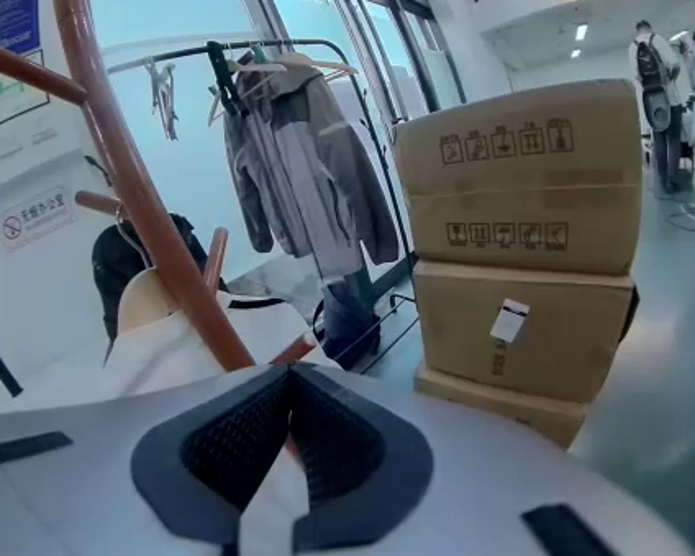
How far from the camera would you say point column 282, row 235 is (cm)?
96.0 cm
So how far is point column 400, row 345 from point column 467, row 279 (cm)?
106.7 cm
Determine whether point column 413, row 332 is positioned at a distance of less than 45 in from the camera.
no
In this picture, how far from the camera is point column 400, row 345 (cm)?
141.2 cm
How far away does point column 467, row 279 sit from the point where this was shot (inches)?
16.4 in
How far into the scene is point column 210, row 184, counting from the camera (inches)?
34.0 in
